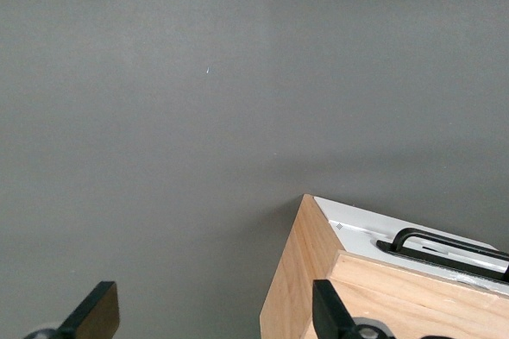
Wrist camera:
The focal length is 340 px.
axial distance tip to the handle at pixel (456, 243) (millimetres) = 249
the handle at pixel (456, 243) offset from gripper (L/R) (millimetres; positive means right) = +285
